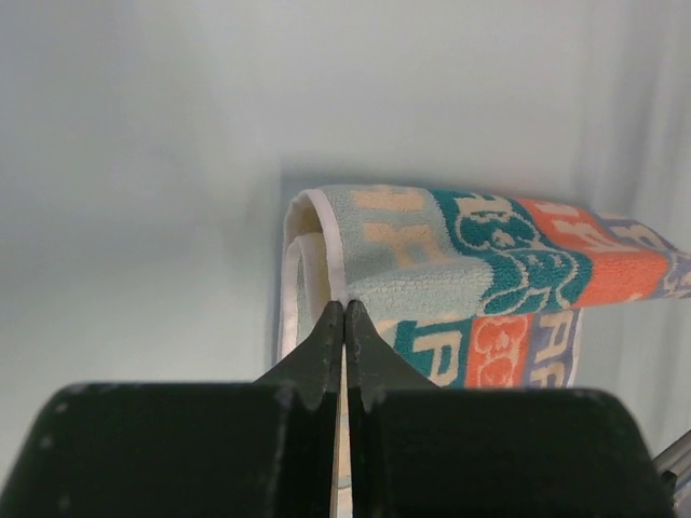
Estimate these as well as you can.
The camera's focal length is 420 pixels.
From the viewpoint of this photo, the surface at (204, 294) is 181 mm away.
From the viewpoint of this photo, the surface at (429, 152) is 230 mm away.
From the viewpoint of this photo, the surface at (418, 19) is 210 mm away.
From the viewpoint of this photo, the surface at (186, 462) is 31 mm away.
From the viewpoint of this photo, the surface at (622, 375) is 412 mm away.
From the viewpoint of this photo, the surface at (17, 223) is 142 mm away.
